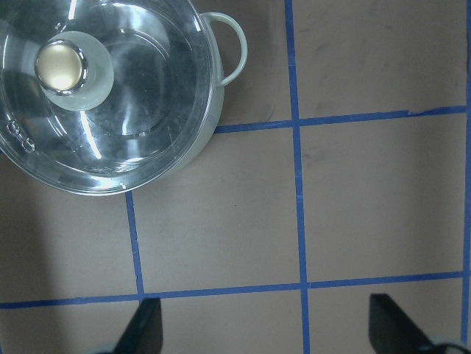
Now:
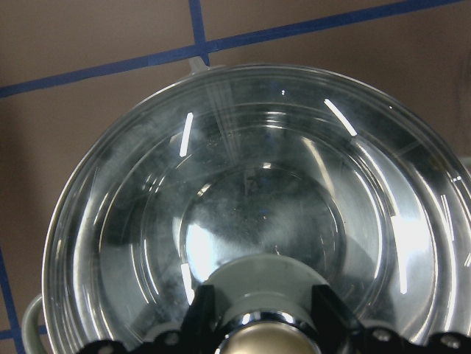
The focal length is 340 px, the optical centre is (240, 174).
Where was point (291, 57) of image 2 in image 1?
out of view
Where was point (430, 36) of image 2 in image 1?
out of view
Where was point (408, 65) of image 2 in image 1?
out of view
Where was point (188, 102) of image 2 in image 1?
out of view
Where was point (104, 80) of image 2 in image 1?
out of view
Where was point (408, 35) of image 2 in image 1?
out of view
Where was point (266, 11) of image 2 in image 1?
out of view
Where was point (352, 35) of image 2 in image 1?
out of view
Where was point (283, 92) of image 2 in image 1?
out of view
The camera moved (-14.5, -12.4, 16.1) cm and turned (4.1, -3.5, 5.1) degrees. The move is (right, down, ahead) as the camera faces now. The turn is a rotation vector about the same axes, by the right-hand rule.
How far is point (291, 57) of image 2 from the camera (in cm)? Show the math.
In image 1: out of view, so can't triangulate
Depth by eye ≈ 30.2 cm
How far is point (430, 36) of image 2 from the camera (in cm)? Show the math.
In image 1: out of view, so can't triangulate
Depth by eye ≈ 29.2 cm
